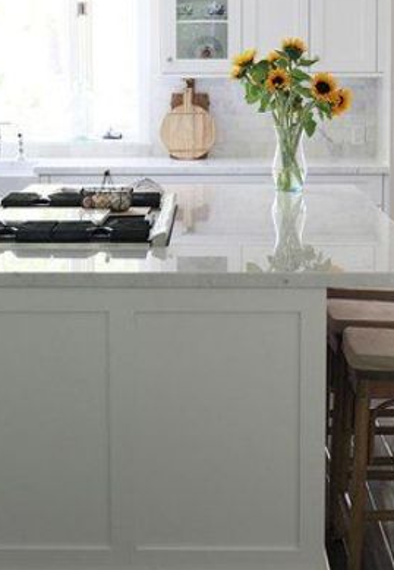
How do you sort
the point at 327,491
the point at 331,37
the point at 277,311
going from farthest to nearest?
the point at 331,37 → the point at 327,491 → the point at 277,311

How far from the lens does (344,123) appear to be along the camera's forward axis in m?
7.86

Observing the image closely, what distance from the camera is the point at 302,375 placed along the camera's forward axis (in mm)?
3597

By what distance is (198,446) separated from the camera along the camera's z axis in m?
3.64

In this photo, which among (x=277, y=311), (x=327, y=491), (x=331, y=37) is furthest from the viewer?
(x=331, y=37)

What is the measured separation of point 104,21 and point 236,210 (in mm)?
3473

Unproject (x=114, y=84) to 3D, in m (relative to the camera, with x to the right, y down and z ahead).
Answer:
(-0.48, -1.17, 8.18)

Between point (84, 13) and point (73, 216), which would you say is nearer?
point (73, 216)

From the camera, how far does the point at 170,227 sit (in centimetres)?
434

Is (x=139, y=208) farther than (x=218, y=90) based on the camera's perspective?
No

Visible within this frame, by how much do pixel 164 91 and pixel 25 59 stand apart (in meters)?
0.92

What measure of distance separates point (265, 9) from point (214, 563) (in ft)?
14.1

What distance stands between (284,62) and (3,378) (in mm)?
1814

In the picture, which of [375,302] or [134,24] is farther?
[134,24]

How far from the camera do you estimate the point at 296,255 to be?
12.4ft

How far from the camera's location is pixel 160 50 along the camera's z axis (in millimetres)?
7472

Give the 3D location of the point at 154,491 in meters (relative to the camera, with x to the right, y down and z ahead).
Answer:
(-0.11, 0.53, 3.65)

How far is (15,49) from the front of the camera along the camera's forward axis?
27.0 ft

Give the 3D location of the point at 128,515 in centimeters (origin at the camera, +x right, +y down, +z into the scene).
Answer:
(-18, 60, 366)

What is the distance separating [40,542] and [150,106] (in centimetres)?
457

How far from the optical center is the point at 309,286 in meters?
3.51

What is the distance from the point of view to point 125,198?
473 cm

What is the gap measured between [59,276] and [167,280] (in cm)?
27
